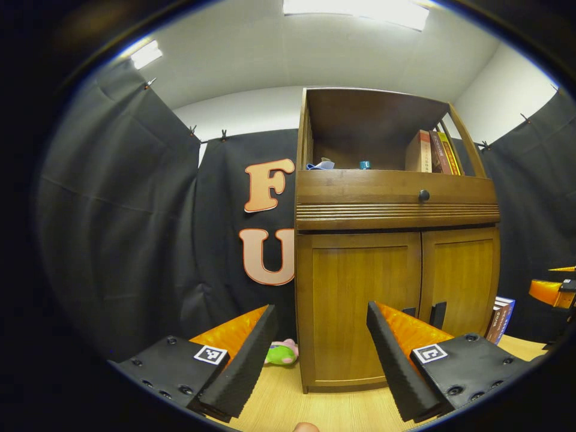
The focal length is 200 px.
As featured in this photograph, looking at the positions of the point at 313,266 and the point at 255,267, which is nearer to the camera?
the point at 313,266

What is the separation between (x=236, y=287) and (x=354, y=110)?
1.127m

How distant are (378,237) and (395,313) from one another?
29.6cm

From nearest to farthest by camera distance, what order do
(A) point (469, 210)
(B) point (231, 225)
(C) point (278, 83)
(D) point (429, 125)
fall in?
(A) point (469, 210), (D) point (429, 125), (B) point (231, 225), (C) point (278, 83)

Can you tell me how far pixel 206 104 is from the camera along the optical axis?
201.5 cm

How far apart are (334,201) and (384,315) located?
1.017 feet

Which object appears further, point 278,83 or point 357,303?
point 278,83

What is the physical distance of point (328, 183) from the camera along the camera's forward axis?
1.331 ft

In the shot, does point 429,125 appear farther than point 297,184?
Yes

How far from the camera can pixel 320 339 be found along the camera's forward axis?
352mm

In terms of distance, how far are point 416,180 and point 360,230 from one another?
0.192 m

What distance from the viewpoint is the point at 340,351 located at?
0.337 m

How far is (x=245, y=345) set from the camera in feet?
0.274

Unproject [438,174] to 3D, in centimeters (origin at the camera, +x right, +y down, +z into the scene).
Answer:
(36.7, -12.1, 35.6)

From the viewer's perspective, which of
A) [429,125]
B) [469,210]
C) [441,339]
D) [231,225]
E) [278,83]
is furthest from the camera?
[278,83]

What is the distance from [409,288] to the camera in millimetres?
342

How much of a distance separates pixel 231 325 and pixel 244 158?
111.7 cm

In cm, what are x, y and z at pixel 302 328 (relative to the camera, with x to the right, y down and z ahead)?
(2.2, 28.7, 36.3)

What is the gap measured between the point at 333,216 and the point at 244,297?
0.807 meters

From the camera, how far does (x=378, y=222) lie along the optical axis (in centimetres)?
36.4

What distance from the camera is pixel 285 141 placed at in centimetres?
109.2

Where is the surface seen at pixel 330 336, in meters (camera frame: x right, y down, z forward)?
(0.083, 0.313, 0.351)

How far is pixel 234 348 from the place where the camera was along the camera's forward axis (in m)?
0.079
